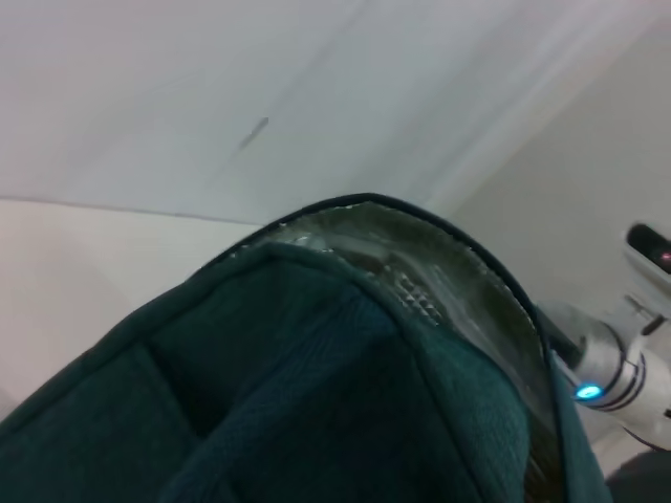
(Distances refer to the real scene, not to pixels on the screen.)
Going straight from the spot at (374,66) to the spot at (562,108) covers 1.0 metres.
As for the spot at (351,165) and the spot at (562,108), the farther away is the spot at (562,108).
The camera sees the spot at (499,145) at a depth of 1.5 metres.
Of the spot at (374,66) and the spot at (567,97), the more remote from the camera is the spot at (567,97).
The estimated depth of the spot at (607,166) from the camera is 1.6 metres.
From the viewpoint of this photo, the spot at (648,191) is 1.6 metres away.
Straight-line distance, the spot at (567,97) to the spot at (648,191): 0.3 metres.
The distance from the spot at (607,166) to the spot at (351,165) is 1.0 metres.
